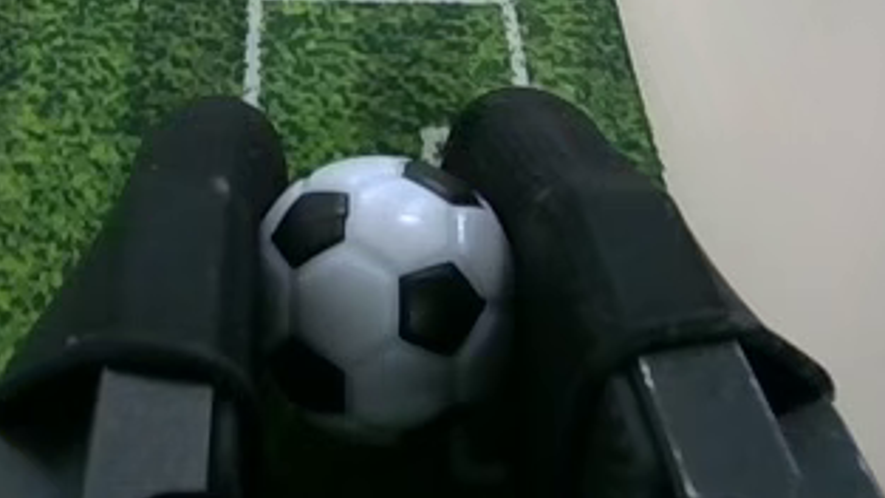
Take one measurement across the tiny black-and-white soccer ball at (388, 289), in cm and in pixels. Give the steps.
Real span ≈ 2.1 cm
Edge pixels: (381, 155), (397, 435)
Span in pixels = √((397 - 381)² + (435 - 155)²) = 280 px
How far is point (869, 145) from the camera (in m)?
0.117
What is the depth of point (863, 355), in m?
0.101
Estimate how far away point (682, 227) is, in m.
0.073
